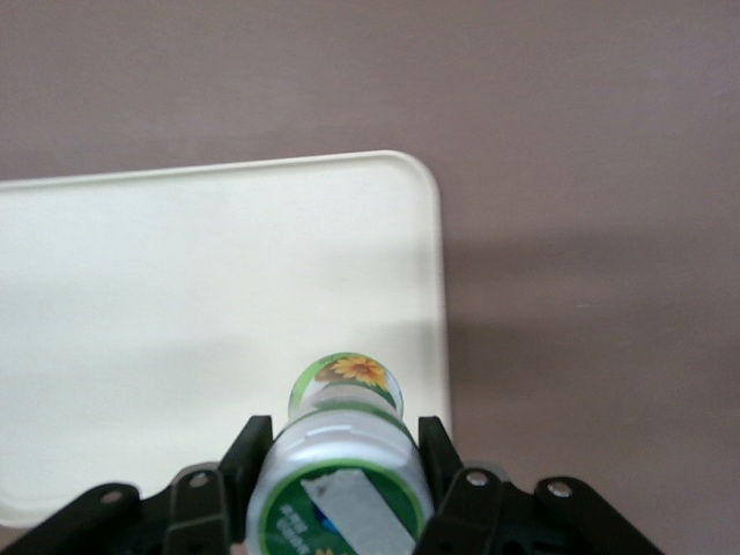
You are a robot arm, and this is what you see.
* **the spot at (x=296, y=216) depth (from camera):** 31.5 cm
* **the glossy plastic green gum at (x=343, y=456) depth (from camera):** 12.1 cm
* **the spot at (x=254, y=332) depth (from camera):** 33.3 cm
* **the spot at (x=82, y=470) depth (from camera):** 35.7 cm
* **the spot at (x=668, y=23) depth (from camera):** 28.9 cm
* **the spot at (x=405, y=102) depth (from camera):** 30.1 cm
